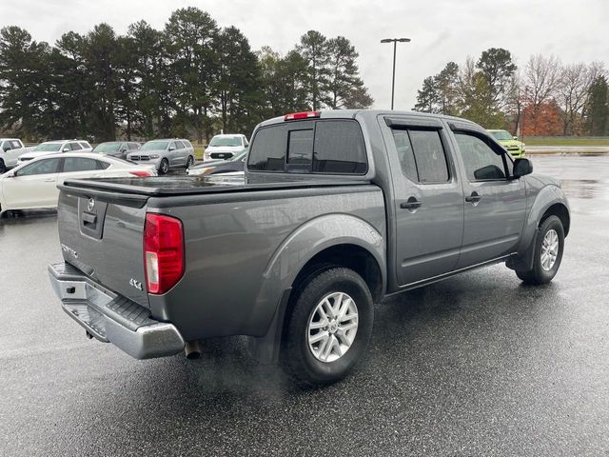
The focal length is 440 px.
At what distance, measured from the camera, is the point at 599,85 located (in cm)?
7825

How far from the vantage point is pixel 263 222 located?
262 centimetres

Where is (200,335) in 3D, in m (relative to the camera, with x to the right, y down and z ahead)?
(-0.60, 0.61, 2.52)

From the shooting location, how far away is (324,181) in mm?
3223

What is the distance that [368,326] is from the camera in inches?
130

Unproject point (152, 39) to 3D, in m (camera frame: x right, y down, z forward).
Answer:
(-19.95, -24.83, 57.84)

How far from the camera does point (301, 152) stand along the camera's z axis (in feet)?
13.3

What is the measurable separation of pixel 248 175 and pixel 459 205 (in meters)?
2.09

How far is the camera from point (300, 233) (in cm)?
280

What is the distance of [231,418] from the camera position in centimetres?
272

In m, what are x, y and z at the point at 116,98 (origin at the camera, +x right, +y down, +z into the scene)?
(-25.31, -17.49, 59.25)

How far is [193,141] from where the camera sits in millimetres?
62500

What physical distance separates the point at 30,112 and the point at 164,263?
67.9m

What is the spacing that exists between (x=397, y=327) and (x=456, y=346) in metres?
0.59

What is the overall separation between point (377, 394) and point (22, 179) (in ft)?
34.7

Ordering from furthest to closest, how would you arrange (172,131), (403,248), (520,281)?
1. (172,131)
2. (520,281)
3. (403,248)

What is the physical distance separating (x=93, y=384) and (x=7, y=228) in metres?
8.08

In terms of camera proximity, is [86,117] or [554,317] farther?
[86,117]

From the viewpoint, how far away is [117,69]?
58531 millimetres

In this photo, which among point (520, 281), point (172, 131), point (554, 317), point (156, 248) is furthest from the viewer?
point (172, 131)

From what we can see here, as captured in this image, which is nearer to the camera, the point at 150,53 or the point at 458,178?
the point at 458,178

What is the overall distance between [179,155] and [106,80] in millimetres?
42706
